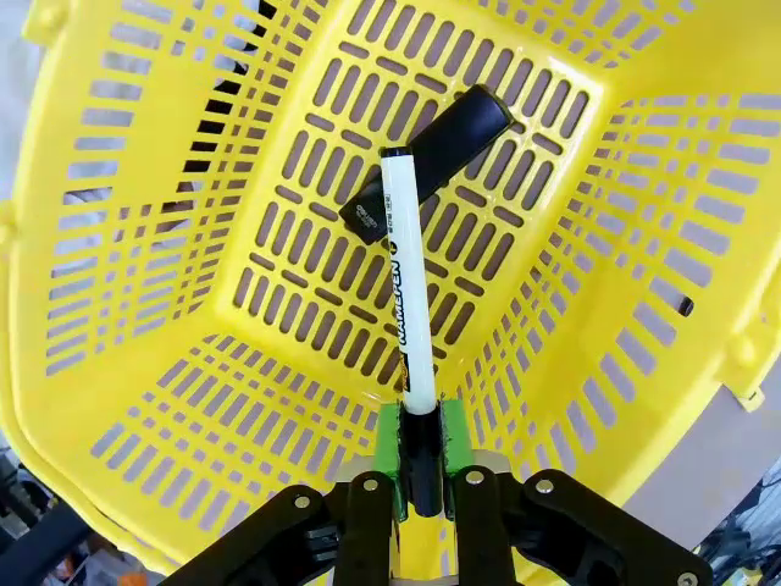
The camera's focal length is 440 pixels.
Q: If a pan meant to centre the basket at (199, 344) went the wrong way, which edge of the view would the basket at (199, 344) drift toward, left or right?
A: Left
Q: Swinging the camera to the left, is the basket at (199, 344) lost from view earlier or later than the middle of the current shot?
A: Later
